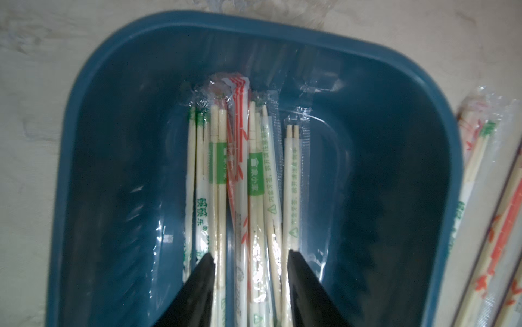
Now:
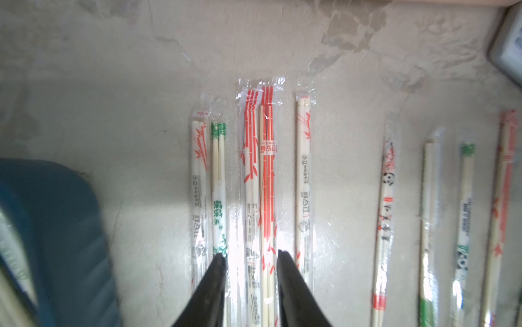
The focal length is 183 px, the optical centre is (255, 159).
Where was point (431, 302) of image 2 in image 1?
out of view
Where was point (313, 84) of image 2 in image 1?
out of view
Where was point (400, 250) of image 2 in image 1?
out of view
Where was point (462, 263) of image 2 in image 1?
out of view
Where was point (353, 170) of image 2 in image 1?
out of view
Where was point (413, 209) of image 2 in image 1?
out of view
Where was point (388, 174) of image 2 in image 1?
out of view
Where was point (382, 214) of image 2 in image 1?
out of view
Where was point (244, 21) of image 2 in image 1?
out of view
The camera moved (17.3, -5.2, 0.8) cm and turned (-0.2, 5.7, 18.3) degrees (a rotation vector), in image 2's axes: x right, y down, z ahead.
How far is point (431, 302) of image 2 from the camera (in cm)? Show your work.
Same point in image 1: out of view, so can't triangulate
Depth by eye ≈ 18.2 cm
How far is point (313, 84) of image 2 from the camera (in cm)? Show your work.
Same point in image 1: out of view, so can't triangulate
Depth by eye ≈ 15.8 cm
